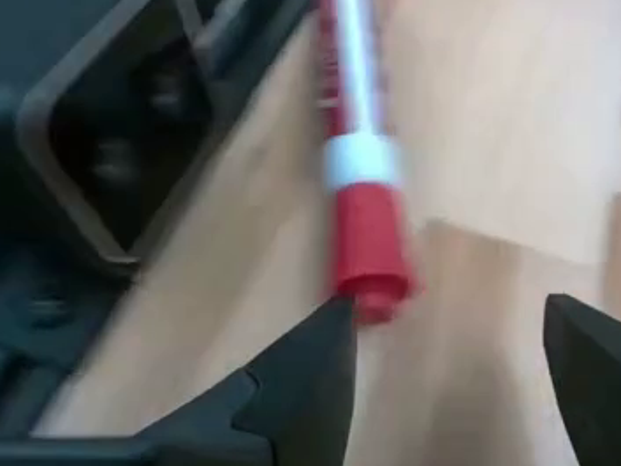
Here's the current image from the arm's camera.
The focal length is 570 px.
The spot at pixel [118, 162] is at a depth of 110 mm.
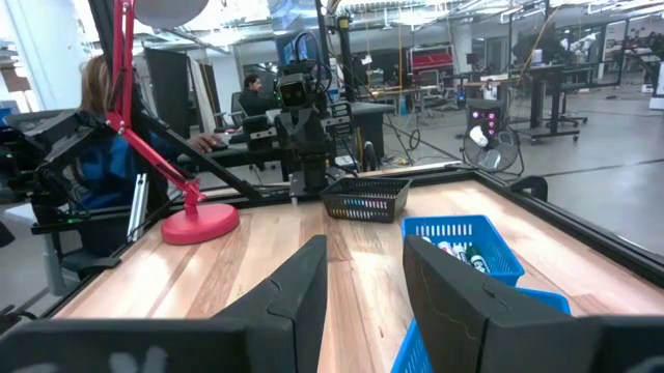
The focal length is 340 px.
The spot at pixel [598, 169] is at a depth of 3261 mm.
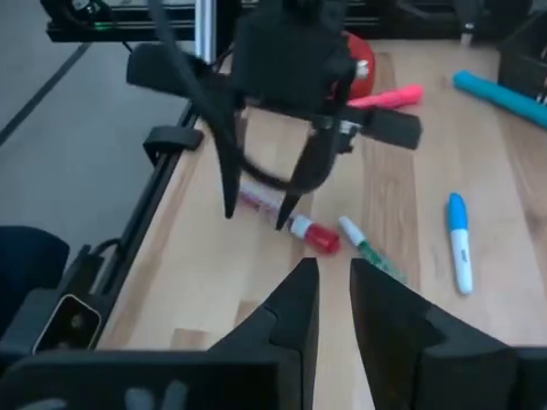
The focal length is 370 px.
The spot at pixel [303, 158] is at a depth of 239 mm.
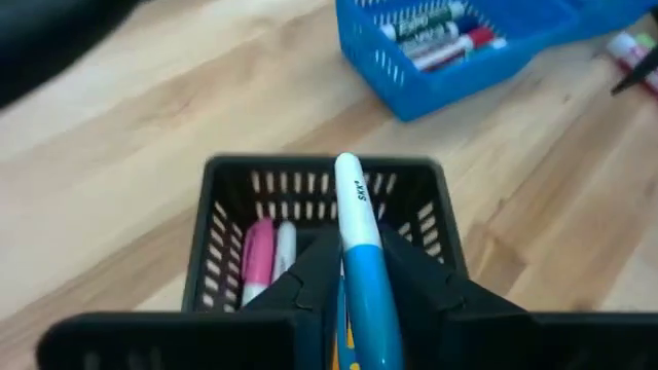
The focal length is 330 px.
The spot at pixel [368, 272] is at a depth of 87 mm.
